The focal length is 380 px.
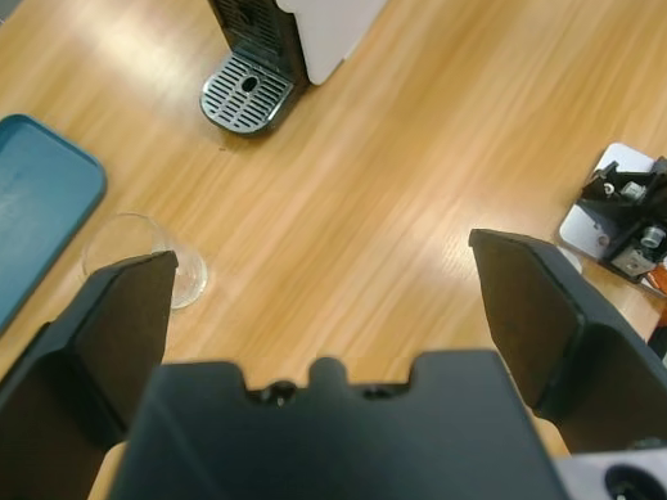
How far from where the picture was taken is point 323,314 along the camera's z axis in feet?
1.171

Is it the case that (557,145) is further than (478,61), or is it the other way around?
(478,61)

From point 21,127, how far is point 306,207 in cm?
35.2

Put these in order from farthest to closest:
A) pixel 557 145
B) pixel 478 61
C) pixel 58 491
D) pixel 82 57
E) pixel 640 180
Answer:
pixel 82 57 > pixel 478 61 > pixel 557 145 > pixel 640 180 > pixel 58 491

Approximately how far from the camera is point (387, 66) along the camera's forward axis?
1.379 ft

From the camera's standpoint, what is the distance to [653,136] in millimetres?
373

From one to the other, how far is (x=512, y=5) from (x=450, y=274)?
0.299 metres

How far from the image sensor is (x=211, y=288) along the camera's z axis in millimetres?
374

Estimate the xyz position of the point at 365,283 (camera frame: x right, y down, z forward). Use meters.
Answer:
(0.030, 0.032, 0.361)

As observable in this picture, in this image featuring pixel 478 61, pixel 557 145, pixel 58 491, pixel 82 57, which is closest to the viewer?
pixel 58 491

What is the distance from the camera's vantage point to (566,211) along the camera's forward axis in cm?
36.2

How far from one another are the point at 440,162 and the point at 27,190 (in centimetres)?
44.6

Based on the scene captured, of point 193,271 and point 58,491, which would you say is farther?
point 193,271

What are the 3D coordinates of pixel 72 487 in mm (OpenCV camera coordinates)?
(-51, 47, 70)

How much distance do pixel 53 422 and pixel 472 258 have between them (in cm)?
34.4

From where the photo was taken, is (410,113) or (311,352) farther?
(410,113)

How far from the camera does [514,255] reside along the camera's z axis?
99 mm

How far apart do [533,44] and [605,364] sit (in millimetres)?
438

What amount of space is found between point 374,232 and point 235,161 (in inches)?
6.51

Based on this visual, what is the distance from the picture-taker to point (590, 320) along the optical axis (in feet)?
0.237

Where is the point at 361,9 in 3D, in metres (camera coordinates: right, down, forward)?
(0.028, -0.238, 0.398)

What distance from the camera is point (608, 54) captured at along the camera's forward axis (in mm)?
400

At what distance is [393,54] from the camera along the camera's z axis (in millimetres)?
423
